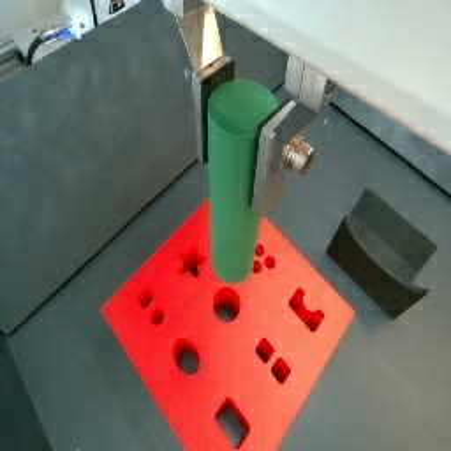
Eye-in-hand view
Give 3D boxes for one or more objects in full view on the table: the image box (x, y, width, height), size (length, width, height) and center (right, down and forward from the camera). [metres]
- black curved block: [328, 189, 109, 128]; [0.119, 0.110, 0.064]; [0.236, 0.023, 0.413] m

